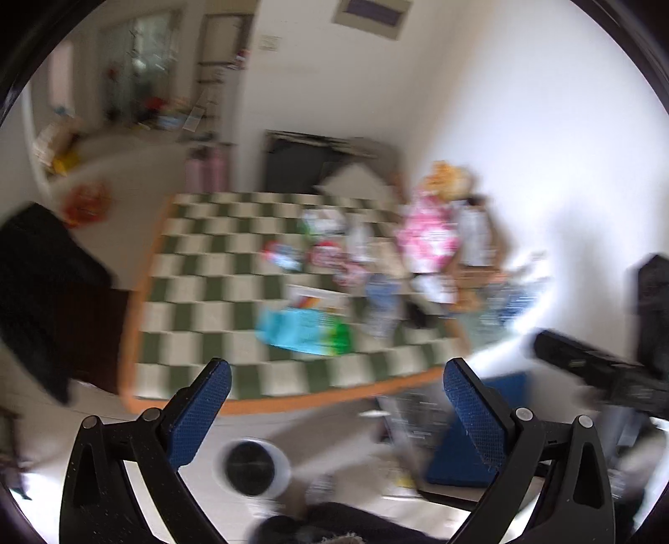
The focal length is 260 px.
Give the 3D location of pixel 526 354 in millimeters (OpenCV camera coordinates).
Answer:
(675, 247, 709)

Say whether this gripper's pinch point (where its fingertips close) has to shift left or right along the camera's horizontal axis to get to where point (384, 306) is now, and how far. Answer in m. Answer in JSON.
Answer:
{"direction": "right", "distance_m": 0.128}

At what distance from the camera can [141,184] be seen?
175.1cm

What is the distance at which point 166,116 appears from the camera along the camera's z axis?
2387 mm

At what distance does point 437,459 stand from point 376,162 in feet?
5.028

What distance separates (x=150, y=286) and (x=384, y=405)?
2.727 feet

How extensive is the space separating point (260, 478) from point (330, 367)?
0.680 meters

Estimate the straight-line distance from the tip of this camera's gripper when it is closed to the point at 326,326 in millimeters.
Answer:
448

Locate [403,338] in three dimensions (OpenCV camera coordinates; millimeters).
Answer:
(170, 137, 633)

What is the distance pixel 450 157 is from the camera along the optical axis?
1017 millimetres

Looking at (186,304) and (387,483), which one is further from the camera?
(387,483)

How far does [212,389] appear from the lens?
0.093 m

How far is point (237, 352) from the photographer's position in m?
0.512

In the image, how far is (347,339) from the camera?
1.940 ft

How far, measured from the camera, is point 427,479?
2.064ft

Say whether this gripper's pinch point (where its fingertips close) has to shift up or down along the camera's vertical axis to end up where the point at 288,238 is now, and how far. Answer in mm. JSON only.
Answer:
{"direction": "up", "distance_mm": 171}

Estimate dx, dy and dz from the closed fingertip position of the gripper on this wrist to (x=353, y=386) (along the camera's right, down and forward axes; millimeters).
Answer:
(38, 194, 414)

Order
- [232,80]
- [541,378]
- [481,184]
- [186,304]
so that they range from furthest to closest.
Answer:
[232,80]
[481,184]
[541,378]
[186,304]

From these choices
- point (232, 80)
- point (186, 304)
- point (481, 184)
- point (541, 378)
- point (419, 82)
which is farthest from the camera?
point (232, 80)

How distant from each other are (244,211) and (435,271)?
24.96 inches

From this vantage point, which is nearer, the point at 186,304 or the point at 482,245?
the point at 186,304

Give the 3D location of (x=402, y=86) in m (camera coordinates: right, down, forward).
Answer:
(0.371, -1.132, 1.108)

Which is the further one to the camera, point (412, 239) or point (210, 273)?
point (412, 239)

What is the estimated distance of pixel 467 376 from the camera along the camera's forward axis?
0.093 metres

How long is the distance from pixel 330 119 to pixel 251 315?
1261mm

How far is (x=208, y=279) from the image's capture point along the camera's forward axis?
23.49 inches

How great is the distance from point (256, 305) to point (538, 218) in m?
0.908
